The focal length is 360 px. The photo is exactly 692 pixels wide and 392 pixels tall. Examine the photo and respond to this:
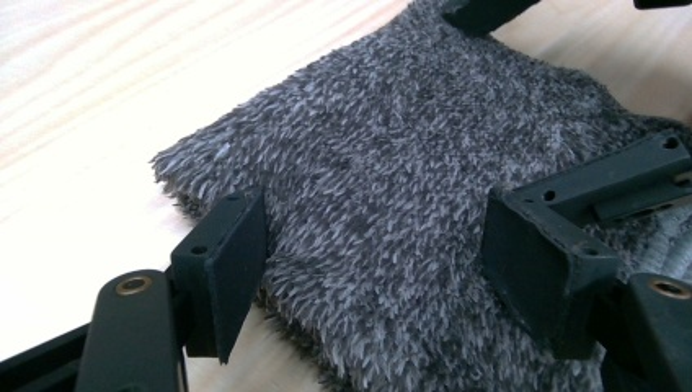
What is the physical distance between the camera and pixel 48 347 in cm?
5.6

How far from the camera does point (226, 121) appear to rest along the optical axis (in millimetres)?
99

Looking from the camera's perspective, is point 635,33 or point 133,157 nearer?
point 133,157

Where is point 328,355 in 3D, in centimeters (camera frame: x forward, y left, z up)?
(7.3, 0.4, -3.3)

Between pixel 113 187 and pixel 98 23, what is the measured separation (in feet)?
0.270

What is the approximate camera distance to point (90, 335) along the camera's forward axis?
52 millimetres

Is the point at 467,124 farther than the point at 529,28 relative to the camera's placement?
No

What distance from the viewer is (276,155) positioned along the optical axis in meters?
0.094

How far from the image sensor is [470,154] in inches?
4.02

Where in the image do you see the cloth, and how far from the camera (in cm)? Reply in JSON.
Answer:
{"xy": [392, 139], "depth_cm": 10.1}

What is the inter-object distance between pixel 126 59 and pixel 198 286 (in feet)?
0.394

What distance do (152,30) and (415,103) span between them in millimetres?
118

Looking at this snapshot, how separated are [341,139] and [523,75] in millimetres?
78

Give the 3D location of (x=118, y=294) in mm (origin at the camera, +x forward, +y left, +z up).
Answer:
(61, 39, -17)

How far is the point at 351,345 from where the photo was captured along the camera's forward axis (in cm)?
7.3

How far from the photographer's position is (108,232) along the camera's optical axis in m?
0.107

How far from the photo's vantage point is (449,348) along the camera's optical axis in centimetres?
7.7

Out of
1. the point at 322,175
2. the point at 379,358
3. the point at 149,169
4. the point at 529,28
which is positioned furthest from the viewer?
the point at 529,28
